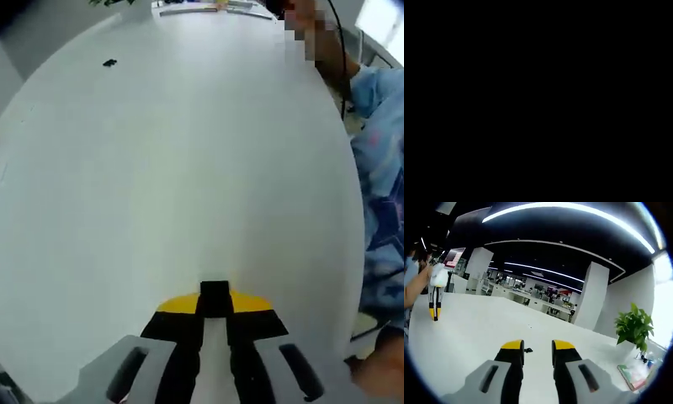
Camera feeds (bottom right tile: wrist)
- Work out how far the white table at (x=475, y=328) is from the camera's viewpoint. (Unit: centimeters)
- 27.5 centimeters
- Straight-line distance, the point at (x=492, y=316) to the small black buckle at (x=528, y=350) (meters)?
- 0.305 meters
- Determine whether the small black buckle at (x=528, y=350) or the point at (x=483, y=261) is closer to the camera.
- the small black buckle at (x=528, y=350)
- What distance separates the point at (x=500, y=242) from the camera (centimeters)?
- 294.8 centimeters
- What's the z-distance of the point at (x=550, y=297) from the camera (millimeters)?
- 4430 millimeters
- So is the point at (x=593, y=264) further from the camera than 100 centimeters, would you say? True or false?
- true
